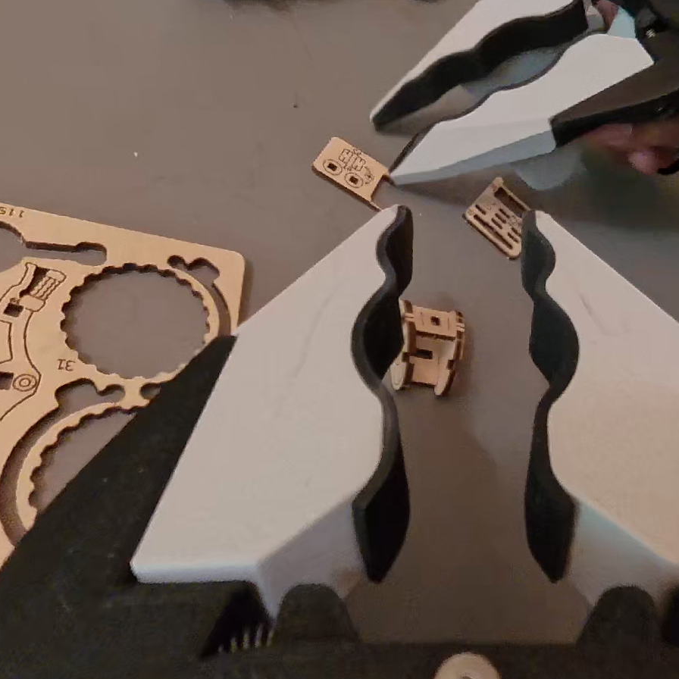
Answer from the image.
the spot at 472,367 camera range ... 21.0 centimeters.
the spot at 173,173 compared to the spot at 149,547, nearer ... The spot at 149,547.
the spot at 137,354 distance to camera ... 17.5 centimeters.
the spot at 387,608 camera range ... 16.4 centimeters.
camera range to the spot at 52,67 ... 20.9 centimeters.
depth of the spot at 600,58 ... 19.0 centimeters.
